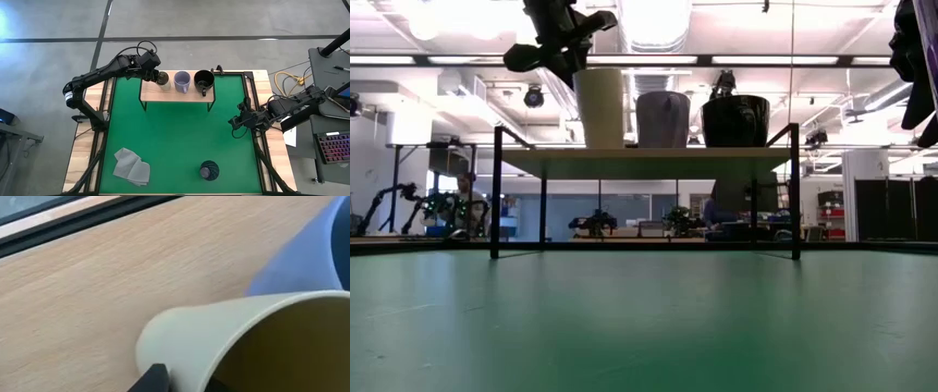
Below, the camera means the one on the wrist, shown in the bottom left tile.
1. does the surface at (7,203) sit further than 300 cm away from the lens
No.
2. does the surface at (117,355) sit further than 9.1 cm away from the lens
Yes.
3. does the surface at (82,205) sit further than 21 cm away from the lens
Yes.
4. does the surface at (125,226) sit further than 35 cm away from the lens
No.
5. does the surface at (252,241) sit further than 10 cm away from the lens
Yes.
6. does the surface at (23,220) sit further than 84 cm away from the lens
No.
